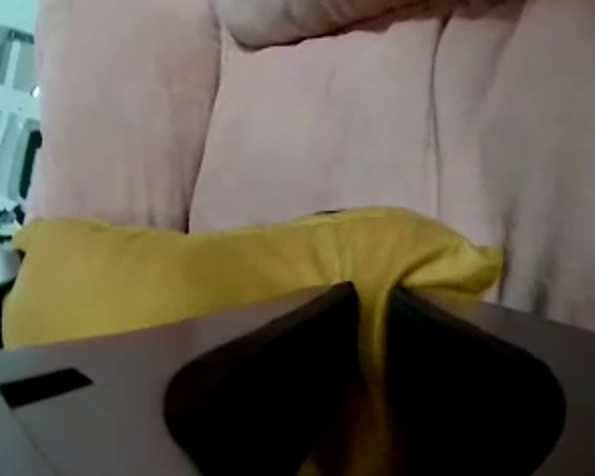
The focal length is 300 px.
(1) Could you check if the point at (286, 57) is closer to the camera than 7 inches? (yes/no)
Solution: No
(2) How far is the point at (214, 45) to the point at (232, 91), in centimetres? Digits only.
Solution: 5
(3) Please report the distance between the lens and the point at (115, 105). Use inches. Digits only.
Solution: 9
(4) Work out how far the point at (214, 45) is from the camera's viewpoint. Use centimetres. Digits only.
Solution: 25
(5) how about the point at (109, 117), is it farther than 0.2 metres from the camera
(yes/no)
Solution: Yes
